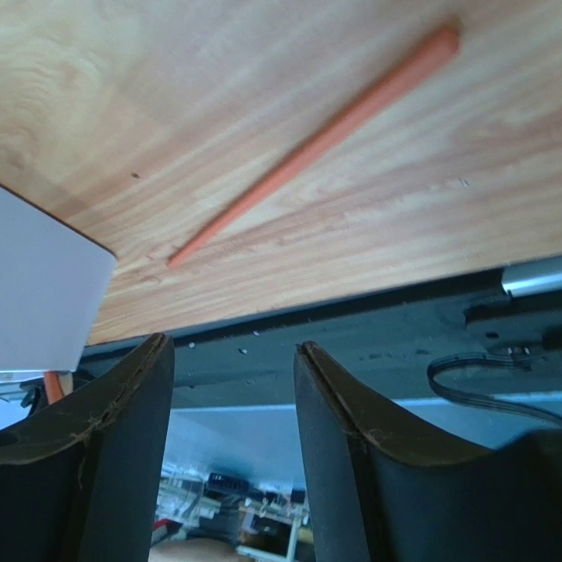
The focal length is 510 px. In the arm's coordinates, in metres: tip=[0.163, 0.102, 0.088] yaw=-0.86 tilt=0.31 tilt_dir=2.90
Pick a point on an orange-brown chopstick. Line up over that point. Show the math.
Orange-brown chopstick: pixel (433, 53)
Going straight down, the gripper lands at: (287, 147)
Gap right in the picture ≈ 0.037 m
Gap up in the picture ≈ 0.050 m
Picture right, in the arm's axes = (cos(yaw), sin(yaw)) = (cos(-0.86), sin(-0.86)) = (0.652, -0.758)
Picture up, in the arm's axes = (-sin(yaw), cos(yaw)) = (0.758, 0.652)
Move = gap right × picture right + gap up × picture up = 0.037 × (0.652, -0.758) + 0.050 × (0.758, 0.652) = (0.062, 0.005) m
Goal = tip + move = (0.163, 0.102) + (0.062, 0.005) = (0.225, 0.107) m
Distance to move = √(0.062² + 0.005²) = 0.062 m
Lined up before the move (within 0.02 m)? 0.062 ≥ 0.02, so no
